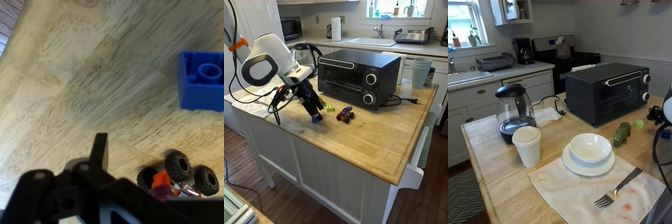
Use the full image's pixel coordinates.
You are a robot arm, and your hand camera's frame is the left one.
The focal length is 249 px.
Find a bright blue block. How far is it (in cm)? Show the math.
Location: (208, 97)
Edge pixels: (210, 110), (212, 51)
Apparent span = sqrt((212 - 210)^2 + (110 - 51)^2) = 59 px
Actual span: about 3.5 cm
Distance = focal length * actual span / apparent span = 249 * 3.5 / 59 = 14.8 cm
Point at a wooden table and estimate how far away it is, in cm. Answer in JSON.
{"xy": [117, 102], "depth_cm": 19.4}
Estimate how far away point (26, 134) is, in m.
0.234
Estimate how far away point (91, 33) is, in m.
0.151
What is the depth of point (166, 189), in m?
0.221
